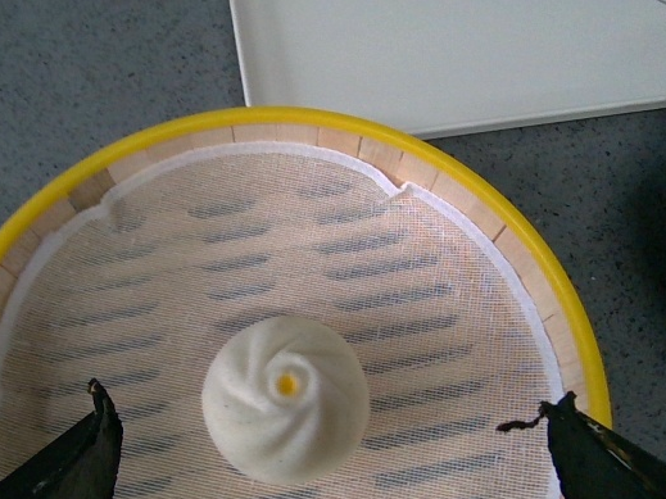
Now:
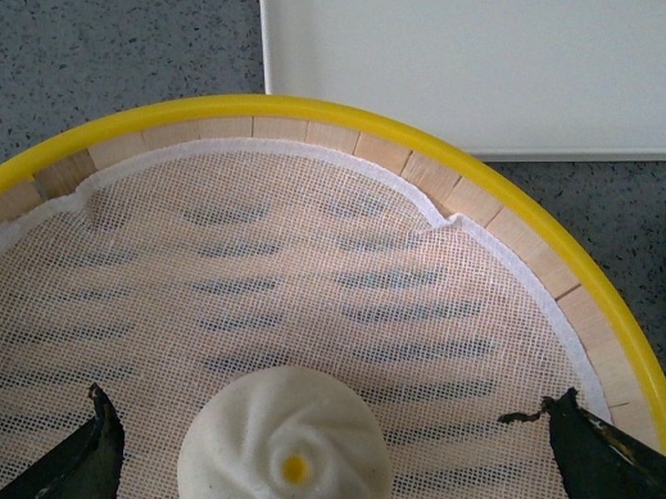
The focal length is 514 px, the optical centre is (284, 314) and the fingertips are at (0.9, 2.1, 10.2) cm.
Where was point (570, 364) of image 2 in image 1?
[511, 292]
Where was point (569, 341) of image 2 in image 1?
[507, 274]
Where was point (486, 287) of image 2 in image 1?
[440, 240]
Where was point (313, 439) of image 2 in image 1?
[299, 362]
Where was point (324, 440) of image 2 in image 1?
[307, 363]
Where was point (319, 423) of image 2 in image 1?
[303, 351]
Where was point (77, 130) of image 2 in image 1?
[95, 155]
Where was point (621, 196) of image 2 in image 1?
[566, 152]
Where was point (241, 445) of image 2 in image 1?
[246, 373]
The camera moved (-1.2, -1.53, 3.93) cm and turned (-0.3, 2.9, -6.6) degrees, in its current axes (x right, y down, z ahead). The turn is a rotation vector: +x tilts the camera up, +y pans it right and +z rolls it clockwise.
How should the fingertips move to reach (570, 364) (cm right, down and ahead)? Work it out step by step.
In image 1: (511, 292)
Lens distortion: small
Without the rotation = (511, 292) rotated by (0.3, -2.9, 6.6) degrees = (482, 314)
Parallax in x = 482 − 570 = -88 px
Pixels from centre = 482 − 284 = 198 px
Depth = (focal length × move right − pixels from centre × move ahead) / parallax = (514 × (-1.2) − 198 × 3.93) / (-88) = (-616.8 − 778.14) / (-88) = -1394.94 / (-88) = 15.9 cm
Right of the camera ≈ 9.0 cm
Down from the camera ≈ 1.6 cm
From the fingertips = (right, down, depth) − fingertips = (9.0, 1.6, 15.9) − (0.9, 2.1, 10.2) = (8.1, -0.5, 5.7) cm
Between the fingers? no
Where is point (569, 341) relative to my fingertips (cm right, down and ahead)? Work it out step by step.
In image 1: (507, 274)
Lens distortion: small
Without the rotation = (507, 274) rotated by (0.3, -2.9, 6.6) degrees = (480, 296)
Parallax in x = 480 − 569 = -89 px
Pixels from centre = 480 − 284 = 196 px
Depth = (focal length × move right − pixels from centre × move ahead) / parallax = (514 × (-1.2) − 196 × 3.93) / (-89) = (-616.8 − 770.28) / (-89) = -1387.08 / (-89) = 15.6 cm
Right of the camera = (x − centre x) × depth / focal length = (569 − 284) × 15.6 / 514 = 8.6 cm
Down from the camera = (y − centre y) × depth / focal length = (341 − 314) × 15.6 / 514 = 0.8 cm
From the fingertips = (right, down, depth) − fingertips = (8.6, 0.8, 15.6) − (0.9, 2.1, 10.2) = (7.7, -1.3, 5.4) cm
Between the fingers? no
